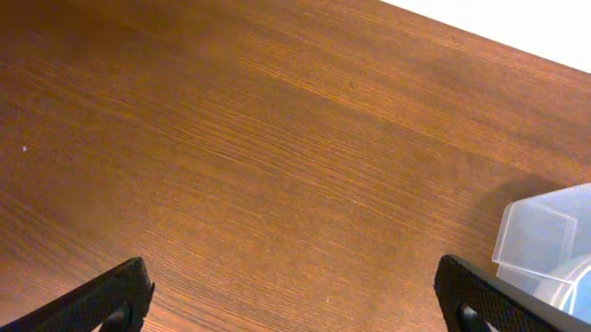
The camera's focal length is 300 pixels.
Approach-axis distance from fingertips to the container @ (542, 249), please. Report lengths in millimetres. A rough figure will do.
Answer: I'd say 169mm.
Relative to my gripper, is the container @ (542, 249) on the left or the right?
Answer: I'm going with right.
